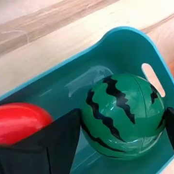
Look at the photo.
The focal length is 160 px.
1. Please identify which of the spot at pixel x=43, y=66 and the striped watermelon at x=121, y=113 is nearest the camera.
The striped watermelon at x=121, y=113
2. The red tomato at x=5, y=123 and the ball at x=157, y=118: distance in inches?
3.3 inches
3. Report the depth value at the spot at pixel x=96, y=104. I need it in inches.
3.6 inches
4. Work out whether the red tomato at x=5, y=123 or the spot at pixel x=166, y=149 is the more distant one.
The spot at pixel x=166, y=149
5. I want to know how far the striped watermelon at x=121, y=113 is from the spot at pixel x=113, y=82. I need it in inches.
0.8 inches
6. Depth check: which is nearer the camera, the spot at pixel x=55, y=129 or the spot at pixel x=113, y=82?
The spot at pixel x=55, y=129
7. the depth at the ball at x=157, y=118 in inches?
3.5 inches
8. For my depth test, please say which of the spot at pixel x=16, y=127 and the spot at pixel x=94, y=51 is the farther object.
The spot at pixel x=94, y=51
